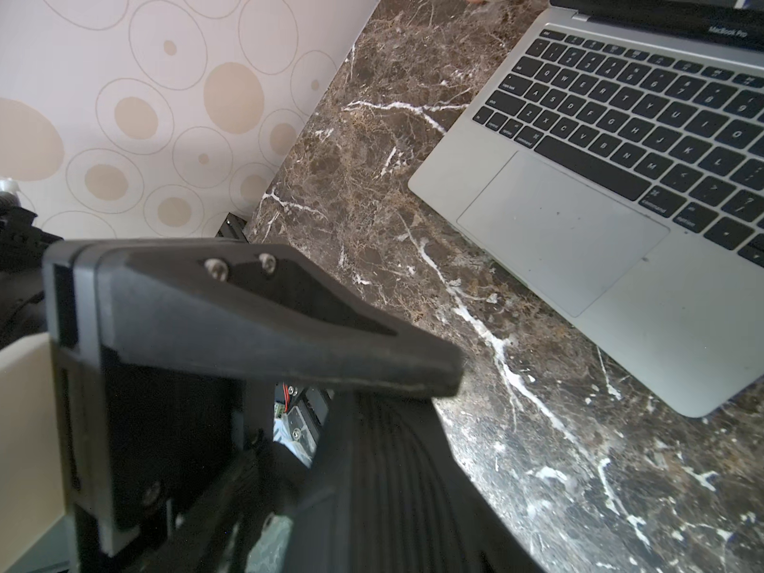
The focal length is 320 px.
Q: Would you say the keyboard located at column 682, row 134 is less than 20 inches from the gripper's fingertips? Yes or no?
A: yes
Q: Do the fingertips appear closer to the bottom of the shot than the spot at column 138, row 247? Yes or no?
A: yes
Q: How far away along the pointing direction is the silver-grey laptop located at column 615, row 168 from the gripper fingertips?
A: 8.2 inches
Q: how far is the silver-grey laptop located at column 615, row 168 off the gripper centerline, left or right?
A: right by 8.5 inches
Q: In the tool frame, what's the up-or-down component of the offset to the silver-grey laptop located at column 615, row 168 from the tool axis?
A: up by 2.0 inches
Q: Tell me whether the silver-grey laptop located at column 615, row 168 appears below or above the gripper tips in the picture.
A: above
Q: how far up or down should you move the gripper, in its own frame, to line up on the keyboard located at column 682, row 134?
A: up by 3.0 inches
